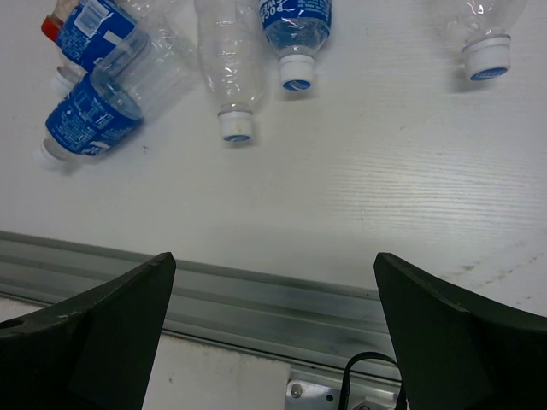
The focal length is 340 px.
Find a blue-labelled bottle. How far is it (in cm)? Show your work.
Pixel: (130, 87)
Endpoints: (47, 167), (185, 36)
Apparent size = √((185 − 47)² + (167 − 36)²) = 190 px
Physical size ≈ 20.7 cm
Depth = focal length × physical size / apparent size = 340 × 20.7 / 190 = 37.0 cm
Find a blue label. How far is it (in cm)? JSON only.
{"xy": [86, 125], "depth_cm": 32.5}
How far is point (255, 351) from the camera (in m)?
0.328
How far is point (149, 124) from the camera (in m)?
0.370
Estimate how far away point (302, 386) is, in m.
0.301
